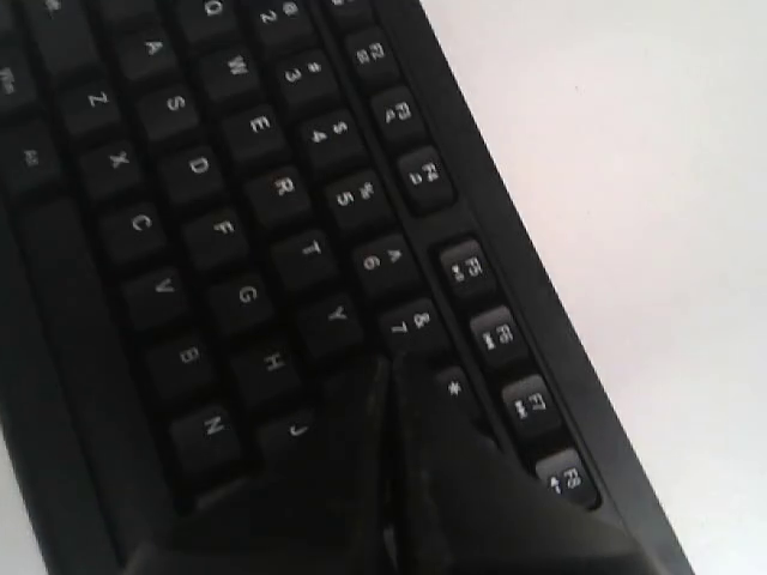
distance gripper fingertips→the keyboard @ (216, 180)?
a) 3.2 centimeters
b) 8.1 centimeters
c) 5.1 centimeters
d) 12.9 centimeters
Answer: b
